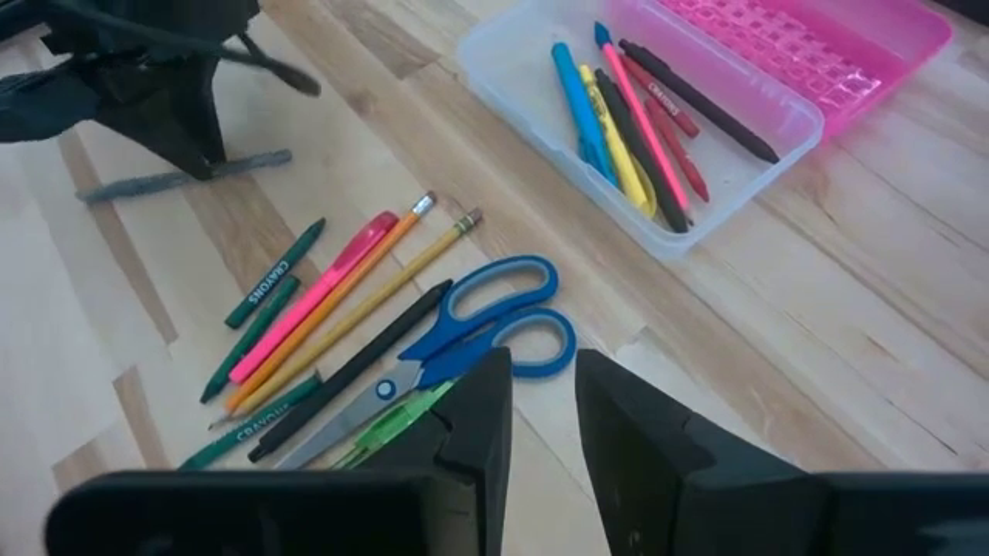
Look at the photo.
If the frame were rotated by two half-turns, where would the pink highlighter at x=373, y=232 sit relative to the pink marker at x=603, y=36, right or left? Left.
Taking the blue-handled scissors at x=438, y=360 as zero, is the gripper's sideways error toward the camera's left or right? Right.
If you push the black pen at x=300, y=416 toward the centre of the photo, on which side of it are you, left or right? Left.
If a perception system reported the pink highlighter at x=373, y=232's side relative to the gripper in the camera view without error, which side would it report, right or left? Left.
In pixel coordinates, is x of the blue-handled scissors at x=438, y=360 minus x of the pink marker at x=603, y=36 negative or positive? Negative.
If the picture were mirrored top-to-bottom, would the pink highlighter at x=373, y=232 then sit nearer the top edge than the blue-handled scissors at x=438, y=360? No.
